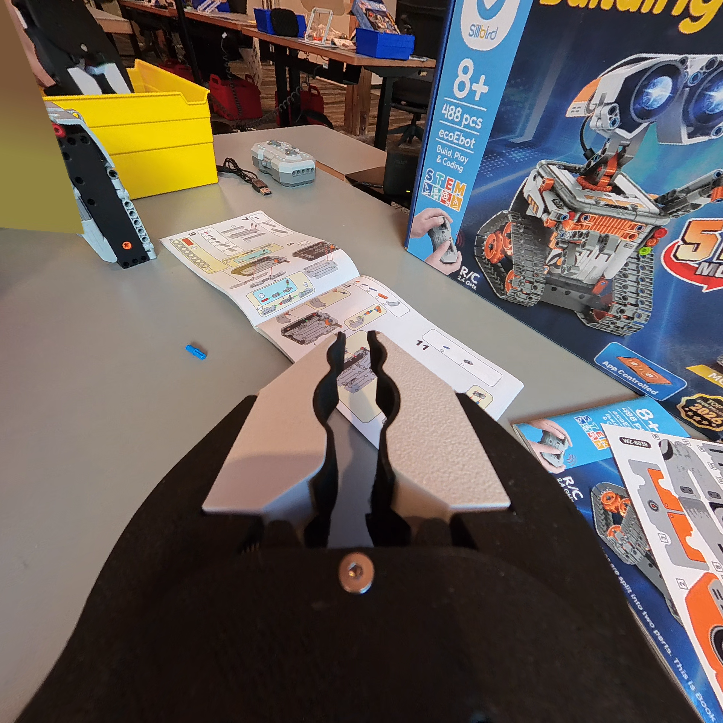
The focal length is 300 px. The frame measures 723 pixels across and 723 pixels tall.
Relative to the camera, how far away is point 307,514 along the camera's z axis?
7.2 cm

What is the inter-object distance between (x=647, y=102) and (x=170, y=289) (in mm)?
358

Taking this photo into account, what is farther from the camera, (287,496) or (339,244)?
(339,244)

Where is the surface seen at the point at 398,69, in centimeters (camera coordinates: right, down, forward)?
(23.2, -181.1, 187.9)

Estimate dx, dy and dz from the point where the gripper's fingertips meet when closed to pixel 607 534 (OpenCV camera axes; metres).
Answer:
(0.139, 0.110, 0.017)

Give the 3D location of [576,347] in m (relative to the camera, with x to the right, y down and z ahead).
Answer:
(0.186, -0.012, 0.262)

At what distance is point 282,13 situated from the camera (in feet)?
6.396

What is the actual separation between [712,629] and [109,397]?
1.164 ft

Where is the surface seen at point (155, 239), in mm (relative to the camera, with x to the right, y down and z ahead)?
(-222, -132, 326)

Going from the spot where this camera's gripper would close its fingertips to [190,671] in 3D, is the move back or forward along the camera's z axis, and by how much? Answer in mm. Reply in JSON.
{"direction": "back", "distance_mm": 113}

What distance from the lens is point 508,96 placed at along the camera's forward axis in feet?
0.701

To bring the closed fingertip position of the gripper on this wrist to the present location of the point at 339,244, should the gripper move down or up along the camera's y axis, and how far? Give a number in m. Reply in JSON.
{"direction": "up", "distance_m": 0.124}

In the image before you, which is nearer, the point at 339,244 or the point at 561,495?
the point at 561,495

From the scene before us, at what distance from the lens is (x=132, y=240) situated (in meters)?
0.280

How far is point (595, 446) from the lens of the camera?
20.4 centimetres

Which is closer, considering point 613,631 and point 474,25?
point 613,631

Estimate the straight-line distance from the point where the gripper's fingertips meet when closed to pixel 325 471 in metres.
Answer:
0.090

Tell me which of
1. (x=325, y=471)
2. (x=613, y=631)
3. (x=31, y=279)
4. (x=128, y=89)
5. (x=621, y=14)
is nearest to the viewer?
(x=613, y=631)

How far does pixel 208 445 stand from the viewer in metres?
0.078

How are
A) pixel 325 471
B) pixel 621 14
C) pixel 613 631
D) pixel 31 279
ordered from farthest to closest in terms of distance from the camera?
1. pixel 31 279
2. pixel 621 14
3. pixel 325 471
4. pixel 613 631

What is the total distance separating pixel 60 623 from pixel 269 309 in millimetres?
209

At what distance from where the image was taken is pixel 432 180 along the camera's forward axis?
11.42 inches

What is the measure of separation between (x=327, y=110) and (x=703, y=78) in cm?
469.4

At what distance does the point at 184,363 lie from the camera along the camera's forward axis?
22.3 centimetres

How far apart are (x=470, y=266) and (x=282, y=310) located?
18.9cm

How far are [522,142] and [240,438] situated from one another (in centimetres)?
27.2

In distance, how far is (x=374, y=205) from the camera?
43.9 cm
